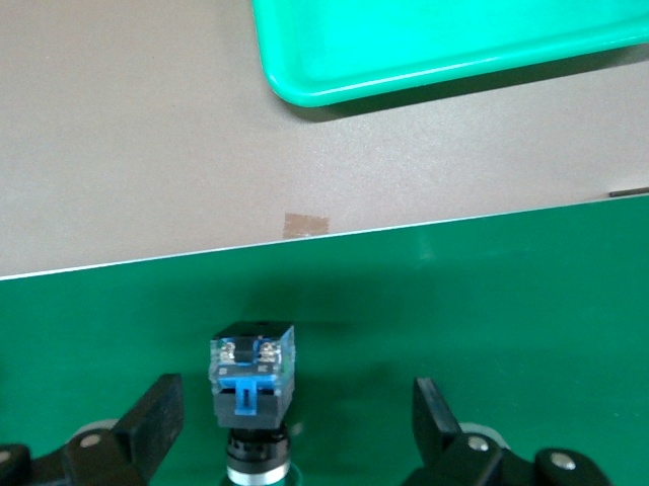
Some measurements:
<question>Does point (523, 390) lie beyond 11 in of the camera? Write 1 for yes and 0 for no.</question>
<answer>0</answer>
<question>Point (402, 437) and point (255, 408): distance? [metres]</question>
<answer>0.078 m</answer>
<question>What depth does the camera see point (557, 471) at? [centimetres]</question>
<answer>9.2 cm</answer>
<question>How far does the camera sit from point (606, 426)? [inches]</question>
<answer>7.0 in</answer>
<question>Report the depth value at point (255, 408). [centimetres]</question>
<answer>15.2 cm</answer>
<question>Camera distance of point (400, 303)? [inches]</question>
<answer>7.2 in</answer>
